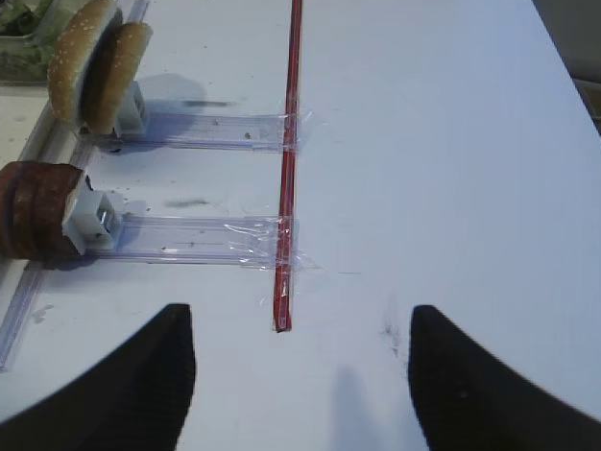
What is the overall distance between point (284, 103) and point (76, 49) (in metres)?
0.178

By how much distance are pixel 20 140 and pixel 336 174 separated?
257mm

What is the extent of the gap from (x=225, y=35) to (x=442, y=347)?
0.450 m

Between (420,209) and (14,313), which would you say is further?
(420,209)

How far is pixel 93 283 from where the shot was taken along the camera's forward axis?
12.41 inches

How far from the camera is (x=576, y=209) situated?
360mm

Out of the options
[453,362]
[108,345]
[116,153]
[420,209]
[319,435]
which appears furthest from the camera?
[116,153]

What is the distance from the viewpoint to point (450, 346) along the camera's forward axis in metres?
0.095

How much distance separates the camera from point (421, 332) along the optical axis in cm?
10.7

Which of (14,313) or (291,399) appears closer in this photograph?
(291,399)

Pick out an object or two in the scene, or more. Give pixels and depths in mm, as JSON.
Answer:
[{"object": "white table", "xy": [453, 139], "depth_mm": 399}, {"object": "thin red strip", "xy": [288, 187], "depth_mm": 365}]

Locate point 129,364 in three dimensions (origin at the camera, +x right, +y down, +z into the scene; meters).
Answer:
(-0.032, 0.026, 0.089)

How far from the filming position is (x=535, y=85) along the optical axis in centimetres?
44.2

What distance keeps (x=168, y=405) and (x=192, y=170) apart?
0.289 metres

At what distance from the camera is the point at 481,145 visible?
0.396 m

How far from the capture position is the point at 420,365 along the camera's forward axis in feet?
0.361

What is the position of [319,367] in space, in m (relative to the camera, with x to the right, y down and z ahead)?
(0.011, 0.086, 0.287)

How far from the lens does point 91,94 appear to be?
32.3 cm
